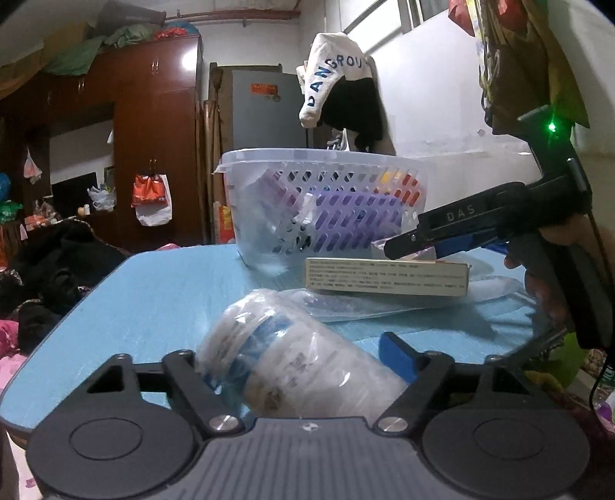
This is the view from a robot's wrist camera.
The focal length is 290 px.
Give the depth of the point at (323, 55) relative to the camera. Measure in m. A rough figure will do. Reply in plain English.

Somewhere near 1.2 metres.

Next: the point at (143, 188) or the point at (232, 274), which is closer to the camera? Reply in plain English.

It's the point at (232, 274).

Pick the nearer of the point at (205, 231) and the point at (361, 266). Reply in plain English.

That's the point at (361, 266).

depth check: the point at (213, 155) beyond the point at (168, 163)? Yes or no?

Yes

